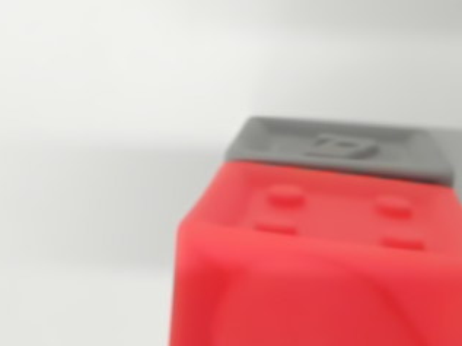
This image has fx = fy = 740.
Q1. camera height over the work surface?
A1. It's 21.9 cm up.

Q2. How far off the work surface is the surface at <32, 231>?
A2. It's 0.0 cm up.

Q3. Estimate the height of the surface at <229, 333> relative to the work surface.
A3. It's 10.6 cm up.

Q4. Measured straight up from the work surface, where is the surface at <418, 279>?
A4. Its height is 10.5 cm.

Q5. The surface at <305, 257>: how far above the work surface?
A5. Its height is 10.5 cm.

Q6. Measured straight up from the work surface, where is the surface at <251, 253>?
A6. It's 10.5 cm up.

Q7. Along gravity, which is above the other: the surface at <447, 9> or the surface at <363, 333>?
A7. The surface at <363, 333> is higher.

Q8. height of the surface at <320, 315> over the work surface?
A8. It's 10.6 cm up.

